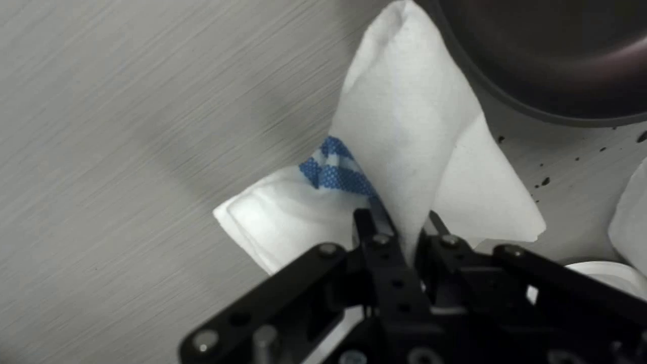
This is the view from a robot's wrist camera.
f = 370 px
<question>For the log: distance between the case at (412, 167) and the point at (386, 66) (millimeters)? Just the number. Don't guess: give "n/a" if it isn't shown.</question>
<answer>n/a</answer>
<question>So how far is the point at (448, 332) from the point at (131, 114) (millimeters)? Just the number.</question>
<answer>278</answer>
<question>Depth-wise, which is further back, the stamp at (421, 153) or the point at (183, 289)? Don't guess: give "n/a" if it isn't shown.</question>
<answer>n/a</answer>
<question>towel visible? Write 1 for yes and 0 for no.</question>
<answer>1</answer>
